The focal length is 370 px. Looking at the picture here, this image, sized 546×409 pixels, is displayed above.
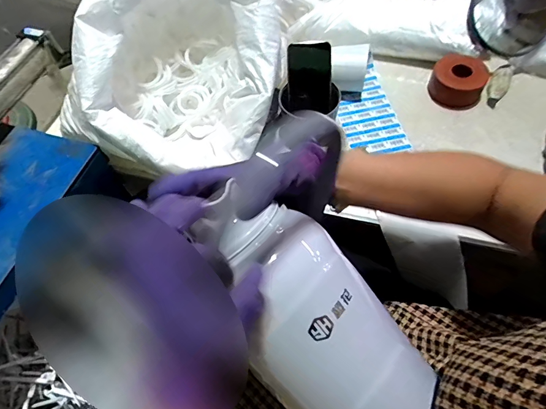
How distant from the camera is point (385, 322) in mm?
358

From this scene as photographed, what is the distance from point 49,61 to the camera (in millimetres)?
704

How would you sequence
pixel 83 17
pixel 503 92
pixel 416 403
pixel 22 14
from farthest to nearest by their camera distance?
pixel 22 14
pixel 503 92
pixel 83 17
pixel 416 403

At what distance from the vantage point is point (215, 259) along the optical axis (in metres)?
0.295

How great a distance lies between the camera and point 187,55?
703mm

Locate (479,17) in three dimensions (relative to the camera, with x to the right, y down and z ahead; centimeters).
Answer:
(40.7, -36.9, 72.2)

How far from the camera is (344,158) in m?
0.375

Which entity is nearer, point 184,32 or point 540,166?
point 540,166

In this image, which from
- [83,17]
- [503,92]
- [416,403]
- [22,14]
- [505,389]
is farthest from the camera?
[22,14]

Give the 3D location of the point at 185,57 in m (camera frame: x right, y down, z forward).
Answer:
(-0.167, -0.282, 0.701)

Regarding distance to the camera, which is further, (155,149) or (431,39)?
(431,39)

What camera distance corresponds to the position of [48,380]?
2.108 feet

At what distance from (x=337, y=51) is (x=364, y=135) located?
0.583 ft

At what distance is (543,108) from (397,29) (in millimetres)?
323

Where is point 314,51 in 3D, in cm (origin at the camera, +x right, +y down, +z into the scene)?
(7.0, -26.1, 62.3)

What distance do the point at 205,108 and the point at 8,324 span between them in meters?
0.668

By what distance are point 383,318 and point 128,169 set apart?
521mm

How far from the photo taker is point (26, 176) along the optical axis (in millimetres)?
620

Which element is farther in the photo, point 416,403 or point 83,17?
point 83,17

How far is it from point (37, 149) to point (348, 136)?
0.565 metres

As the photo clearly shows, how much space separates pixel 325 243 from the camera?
355 mm

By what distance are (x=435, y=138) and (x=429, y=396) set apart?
46.7 centimetres

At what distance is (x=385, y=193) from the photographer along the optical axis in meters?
0.408
